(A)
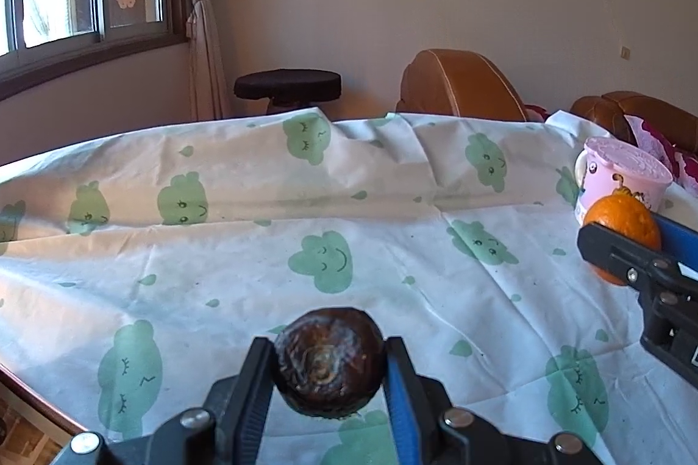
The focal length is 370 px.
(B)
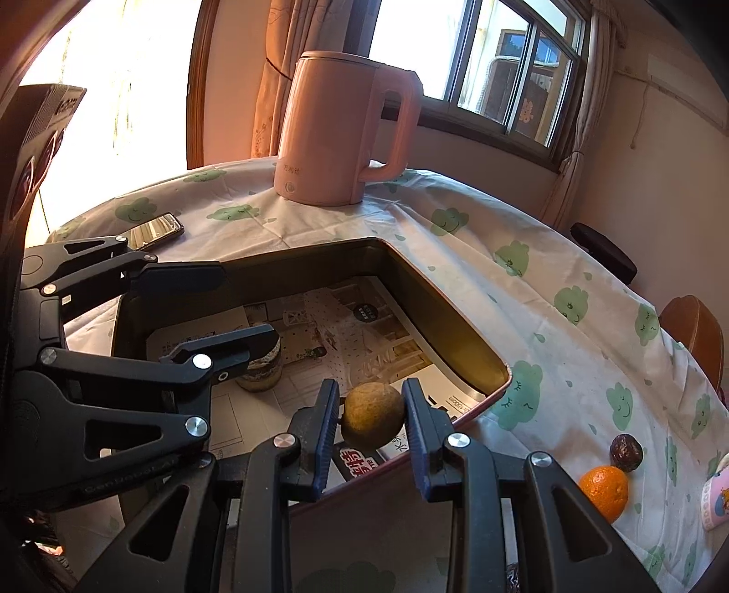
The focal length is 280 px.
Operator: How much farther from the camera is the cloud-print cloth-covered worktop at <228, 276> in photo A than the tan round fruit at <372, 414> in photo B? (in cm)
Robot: 14.5 centimeters
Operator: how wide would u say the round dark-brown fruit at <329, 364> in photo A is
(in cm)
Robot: approximately 3.3 centimeters
